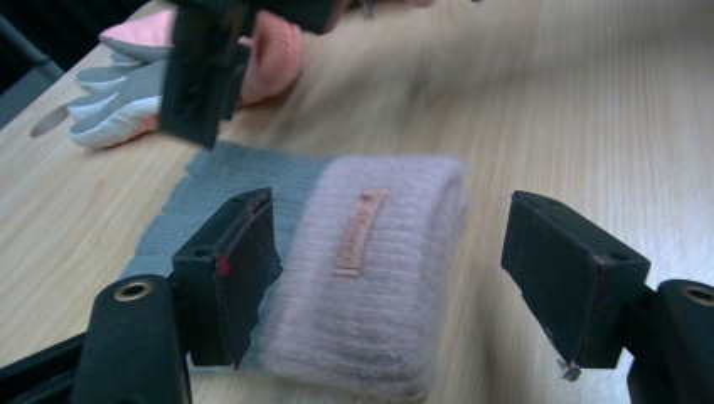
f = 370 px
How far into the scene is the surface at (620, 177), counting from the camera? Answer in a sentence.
Measured from the camera, the surface at (620, 177) is 136 mm away.

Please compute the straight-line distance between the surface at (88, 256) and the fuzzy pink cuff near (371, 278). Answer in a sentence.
The distance of the surface at (88, 256) from the fuzzy pink cuff near (371, 278) is about 192 mm.

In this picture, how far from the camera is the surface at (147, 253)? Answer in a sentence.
Seen from the camera, the surface at (147, 253) lies at a depth of 180 mm.

